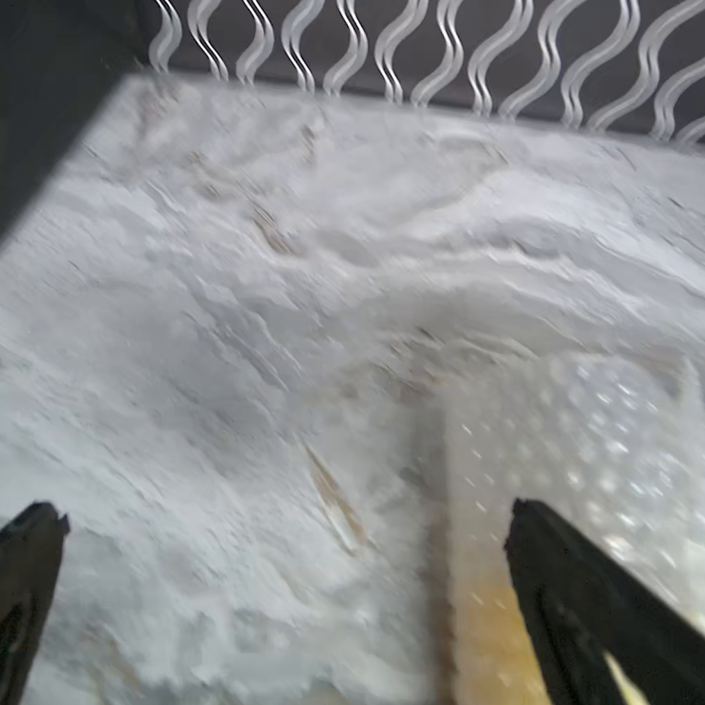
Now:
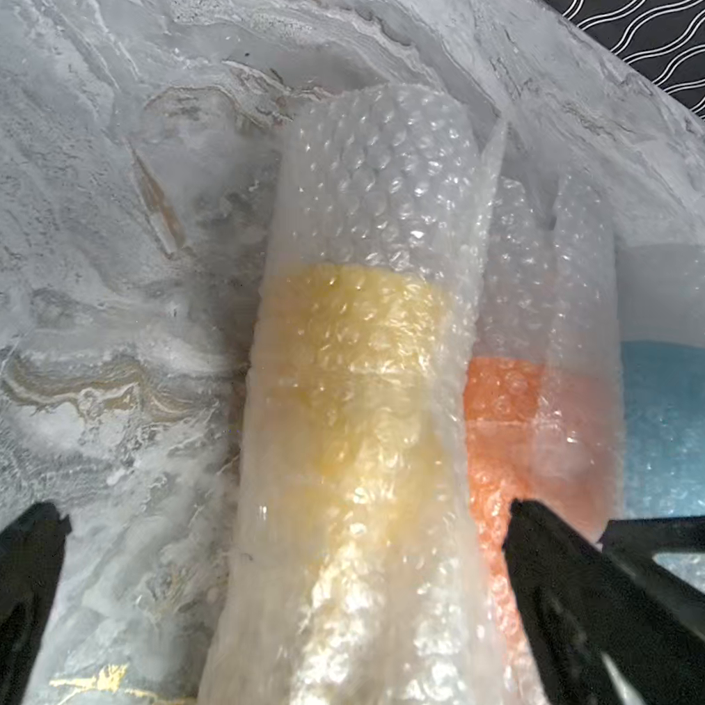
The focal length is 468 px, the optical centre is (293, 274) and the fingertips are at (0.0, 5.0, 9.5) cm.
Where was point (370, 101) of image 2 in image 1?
[522, 379]
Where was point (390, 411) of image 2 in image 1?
out of view
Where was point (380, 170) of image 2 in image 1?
[552, 460]
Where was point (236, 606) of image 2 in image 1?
out of view
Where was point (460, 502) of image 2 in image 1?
out of view
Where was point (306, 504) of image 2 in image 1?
out of view
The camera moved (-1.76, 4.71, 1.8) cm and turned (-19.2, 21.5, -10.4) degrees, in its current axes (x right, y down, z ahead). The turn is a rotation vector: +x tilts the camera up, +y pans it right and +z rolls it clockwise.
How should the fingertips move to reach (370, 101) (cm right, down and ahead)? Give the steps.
Same point in image 1: (522, 379)
Lens distortion: small, but non-square pixels can throw off triangulation
Depth ≈ 18.9 cm
Right of the camera ≈ 3.1 cm
Down from the camera ≈ -6.5 cm
From the fingertips = (right, down, depth) - fingertips = (3.1, -6.5, 18.9) - (0.0, 5.0, 9.5) = (3.1, -11.5, 9.4) cm
Between the fingers? no
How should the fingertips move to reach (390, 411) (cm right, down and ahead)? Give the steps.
Same point in image 1: out of view, so can't triangulate
Depth ≈ 16.3 cm
Right of the camera ≈ 3.4 cm
Down from the camera ≈ 4.5 cm
From the fingertips = (right, down, depth) - fingertips = (3.4, 4.5, 16.3) - (0.0, 5.0, 9.5) = (3.4, -0.5, 6.8) cm
Between the fingers? no
